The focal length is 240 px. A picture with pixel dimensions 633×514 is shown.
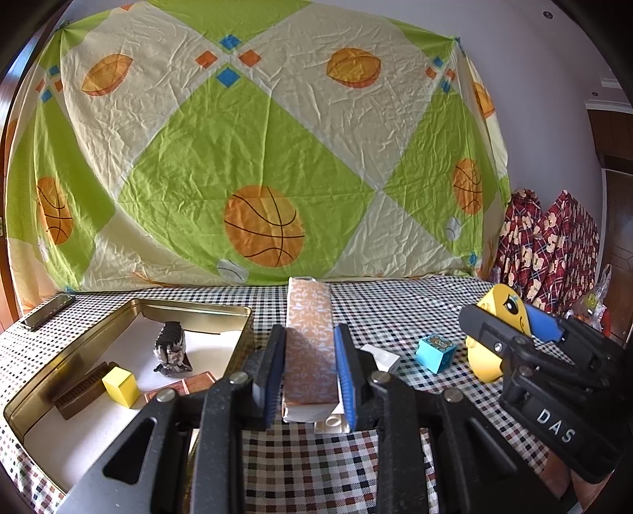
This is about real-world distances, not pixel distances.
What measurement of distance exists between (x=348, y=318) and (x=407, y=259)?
25.9 centimetres

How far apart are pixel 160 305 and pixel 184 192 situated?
21.4cm

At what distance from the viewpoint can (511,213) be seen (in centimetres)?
61.3

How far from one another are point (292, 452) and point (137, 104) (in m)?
0.59

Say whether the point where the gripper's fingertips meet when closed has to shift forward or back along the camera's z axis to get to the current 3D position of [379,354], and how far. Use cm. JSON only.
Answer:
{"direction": "forward", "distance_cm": 12.8}

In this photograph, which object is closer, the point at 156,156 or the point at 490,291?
the point at 490,291

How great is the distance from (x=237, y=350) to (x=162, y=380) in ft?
0.34

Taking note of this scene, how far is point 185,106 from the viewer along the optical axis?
33.5 centimetres

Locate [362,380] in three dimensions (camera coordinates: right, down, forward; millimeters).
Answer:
(19, 39, 78)

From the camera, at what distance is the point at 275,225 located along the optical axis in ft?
1.48

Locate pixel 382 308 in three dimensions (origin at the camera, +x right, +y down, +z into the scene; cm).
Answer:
(13.4, 6.9, 42.7)

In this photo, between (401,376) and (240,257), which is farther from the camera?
(240,257)

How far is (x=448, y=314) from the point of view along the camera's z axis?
401 mm

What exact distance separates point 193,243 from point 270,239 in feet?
0.50

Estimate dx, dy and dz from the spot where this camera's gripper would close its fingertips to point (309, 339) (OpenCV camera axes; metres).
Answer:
(0.000, 0.000, -0.013)

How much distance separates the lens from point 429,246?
0.56 metres

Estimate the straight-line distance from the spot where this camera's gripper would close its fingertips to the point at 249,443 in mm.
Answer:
121

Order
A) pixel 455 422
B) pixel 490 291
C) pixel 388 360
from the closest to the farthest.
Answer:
pixel 455 422 < pixel 490 291 < pixel 388 360

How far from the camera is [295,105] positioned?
0.39m

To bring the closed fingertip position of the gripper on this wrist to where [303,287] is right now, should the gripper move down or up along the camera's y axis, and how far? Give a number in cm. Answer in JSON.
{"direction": "up", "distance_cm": 2.5}

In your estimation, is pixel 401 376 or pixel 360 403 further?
pixel 401 376

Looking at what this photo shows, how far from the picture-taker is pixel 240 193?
0.42 metres

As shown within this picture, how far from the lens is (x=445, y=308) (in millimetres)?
421

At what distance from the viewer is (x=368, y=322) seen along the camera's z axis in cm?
37.5

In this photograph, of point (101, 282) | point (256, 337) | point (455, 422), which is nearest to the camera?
point (455, 422)

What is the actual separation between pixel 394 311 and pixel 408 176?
0.31 m

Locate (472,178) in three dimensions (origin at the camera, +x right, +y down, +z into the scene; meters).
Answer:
(0.458, -0.259, 0.529)
